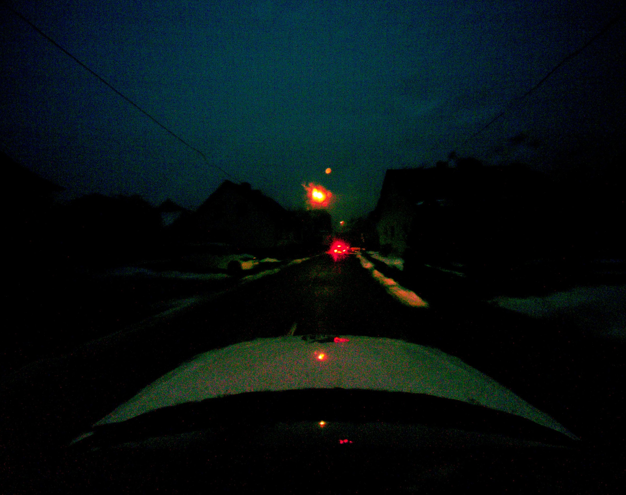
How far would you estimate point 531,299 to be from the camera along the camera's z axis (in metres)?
5.28

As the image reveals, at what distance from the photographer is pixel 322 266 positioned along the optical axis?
53.8 ft

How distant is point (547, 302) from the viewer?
4.99 meters

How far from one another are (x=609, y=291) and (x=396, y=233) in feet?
60.5

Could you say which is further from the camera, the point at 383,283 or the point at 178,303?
the point at 383,283

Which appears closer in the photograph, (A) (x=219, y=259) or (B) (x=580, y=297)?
(B) (x=580, y=297)

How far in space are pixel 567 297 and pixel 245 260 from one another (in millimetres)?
12469

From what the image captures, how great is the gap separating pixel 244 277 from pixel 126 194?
31.3 ft

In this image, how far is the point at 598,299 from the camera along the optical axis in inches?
193

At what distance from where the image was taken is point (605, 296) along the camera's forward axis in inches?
201

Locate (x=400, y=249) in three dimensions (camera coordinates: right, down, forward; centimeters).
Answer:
(810, 28, 2285)

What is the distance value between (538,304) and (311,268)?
11.5m

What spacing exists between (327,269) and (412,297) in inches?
345

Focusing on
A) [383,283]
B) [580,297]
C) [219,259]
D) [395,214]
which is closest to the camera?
[580,297]

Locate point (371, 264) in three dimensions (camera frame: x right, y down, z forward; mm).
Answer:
(3671, 1208, 15962)

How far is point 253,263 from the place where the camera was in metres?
13.5

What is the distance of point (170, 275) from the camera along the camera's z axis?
11901 mm

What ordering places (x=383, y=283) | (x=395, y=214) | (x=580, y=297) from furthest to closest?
1. (x=395, y=214)
2. (x=383, y=283)
3. (x=580, y=297)

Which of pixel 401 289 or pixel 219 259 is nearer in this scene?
pixel 401 289

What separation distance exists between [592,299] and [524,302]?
1.24 meters

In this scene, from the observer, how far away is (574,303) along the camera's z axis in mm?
4908

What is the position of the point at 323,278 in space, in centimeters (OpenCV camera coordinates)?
(31, 148, 1090)

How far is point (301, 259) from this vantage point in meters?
24.4
